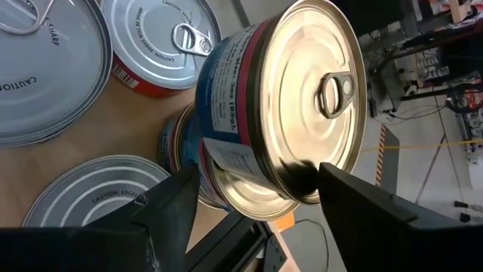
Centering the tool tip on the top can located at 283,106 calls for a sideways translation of 0.6 cm to the right.
